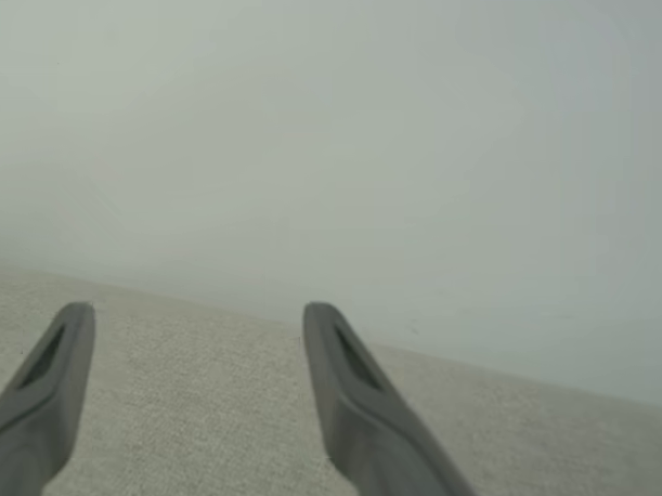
Is a pale wall visible? (yes/no) yes
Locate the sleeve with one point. There isn't a sleeve in this view.
